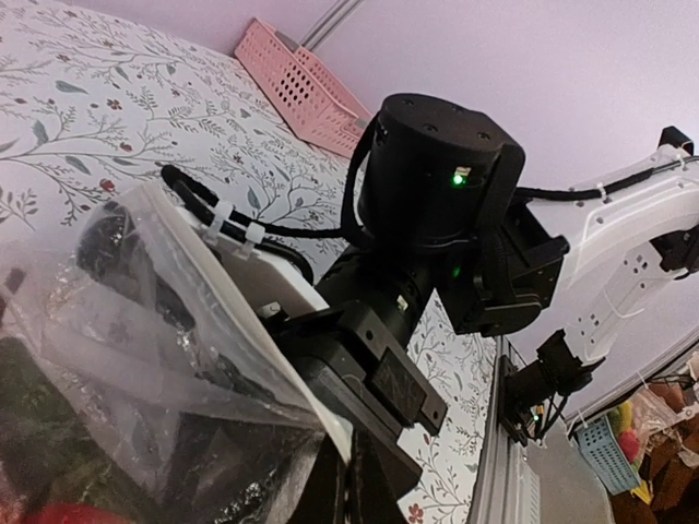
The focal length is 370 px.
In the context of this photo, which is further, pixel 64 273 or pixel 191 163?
pixel 191 163

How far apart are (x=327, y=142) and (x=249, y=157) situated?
0.226 meters

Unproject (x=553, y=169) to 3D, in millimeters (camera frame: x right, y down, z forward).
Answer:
(384, -161, 605)

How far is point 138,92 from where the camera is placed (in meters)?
0.306

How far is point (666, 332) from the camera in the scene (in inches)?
22.18

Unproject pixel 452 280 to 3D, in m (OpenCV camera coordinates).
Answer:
(0.062, 0.013, 0.209)

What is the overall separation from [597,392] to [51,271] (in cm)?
90.0

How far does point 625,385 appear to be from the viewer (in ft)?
1.983

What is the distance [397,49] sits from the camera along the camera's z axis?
2.255ft

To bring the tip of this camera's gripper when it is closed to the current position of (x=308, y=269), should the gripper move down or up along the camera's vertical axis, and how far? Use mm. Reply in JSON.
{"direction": "up", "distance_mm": 47}

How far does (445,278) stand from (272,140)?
0.350 metres

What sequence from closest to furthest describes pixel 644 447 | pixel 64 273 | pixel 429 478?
pixel 64 273 → pixel 429 478 → pixel 644 447

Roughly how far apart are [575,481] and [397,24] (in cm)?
96.2

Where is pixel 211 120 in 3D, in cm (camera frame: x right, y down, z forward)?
(-15.1, -15.3, 38.2)

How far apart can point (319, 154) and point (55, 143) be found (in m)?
0.421

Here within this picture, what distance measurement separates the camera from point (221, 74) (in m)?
0.498

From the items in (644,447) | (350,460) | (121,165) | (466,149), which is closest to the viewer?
(350,460)

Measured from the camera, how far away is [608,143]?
1.805 feet

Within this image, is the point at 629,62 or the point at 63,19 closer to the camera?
the point at 63,19

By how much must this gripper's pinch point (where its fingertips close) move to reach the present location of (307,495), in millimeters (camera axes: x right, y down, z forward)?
(-8, -4, -30)

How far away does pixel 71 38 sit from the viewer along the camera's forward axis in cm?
26.7

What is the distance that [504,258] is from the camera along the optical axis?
18.3 cm

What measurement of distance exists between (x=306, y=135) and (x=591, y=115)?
522mm

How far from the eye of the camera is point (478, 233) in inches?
6.92

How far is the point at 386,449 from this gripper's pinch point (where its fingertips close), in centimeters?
2.2

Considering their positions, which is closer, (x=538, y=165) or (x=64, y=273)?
(x=64, y=273)

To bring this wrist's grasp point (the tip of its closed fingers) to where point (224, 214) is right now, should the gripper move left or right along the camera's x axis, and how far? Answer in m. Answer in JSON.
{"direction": "left", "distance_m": 0.043}
